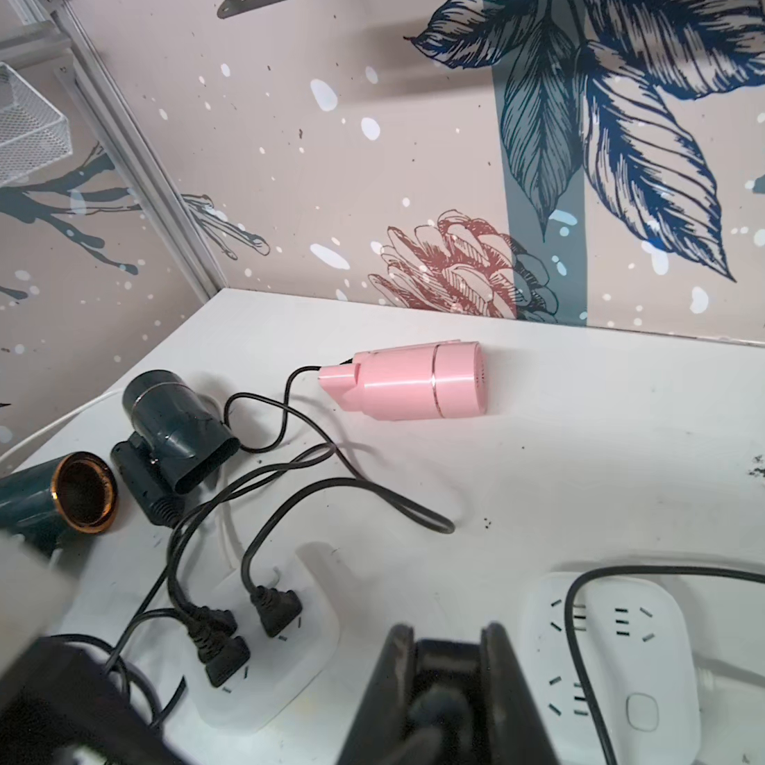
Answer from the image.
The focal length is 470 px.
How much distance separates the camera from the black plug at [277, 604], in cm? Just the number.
31.7
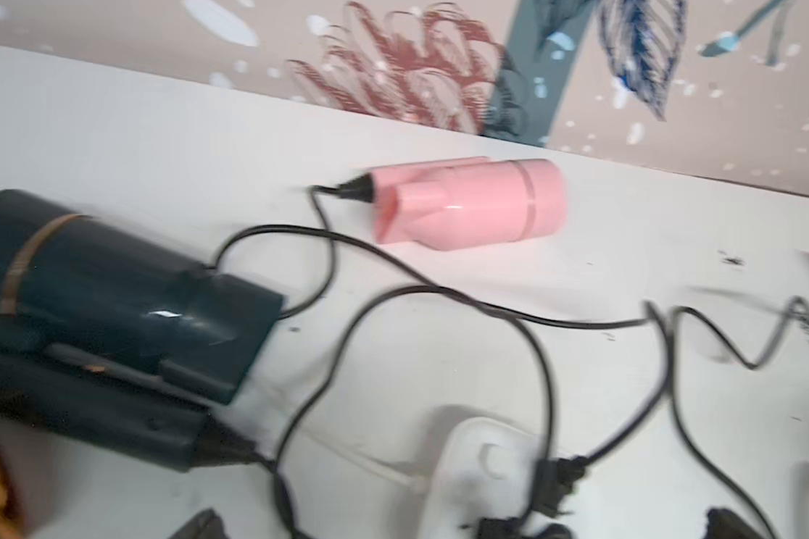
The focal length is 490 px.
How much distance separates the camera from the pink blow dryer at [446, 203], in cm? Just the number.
37.2
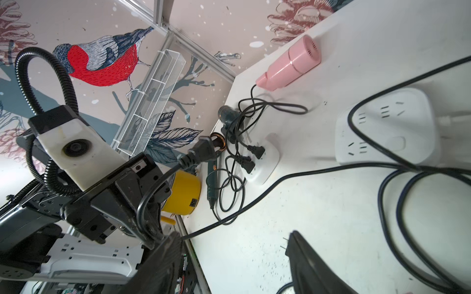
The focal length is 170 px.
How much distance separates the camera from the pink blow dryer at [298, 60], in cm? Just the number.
37.0
